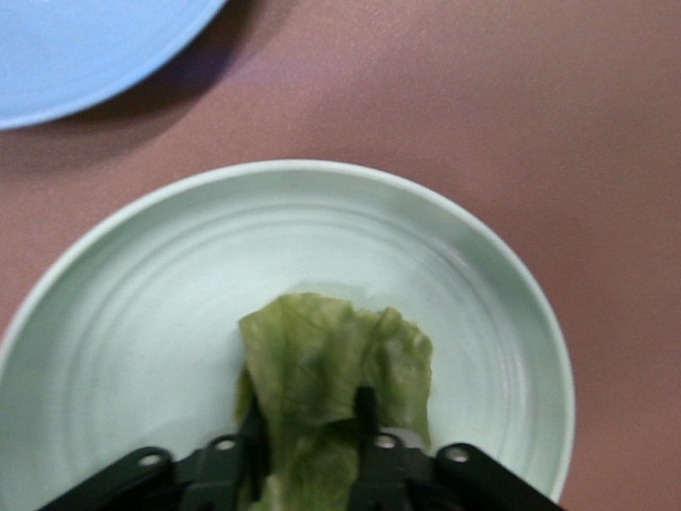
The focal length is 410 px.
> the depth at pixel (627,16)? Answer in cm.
14.8 cm.
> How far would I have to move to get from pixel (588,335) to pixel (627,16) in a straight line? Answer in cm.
12.1 cm.
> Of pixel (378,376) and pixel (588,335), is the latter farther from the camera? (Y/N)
Y.
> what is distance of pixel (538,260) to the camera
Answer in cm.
16.0 cm.
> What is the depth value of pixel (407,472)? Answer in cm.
10.3 cm.
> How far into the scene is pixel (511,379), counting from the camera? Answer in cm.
15.5 cm.
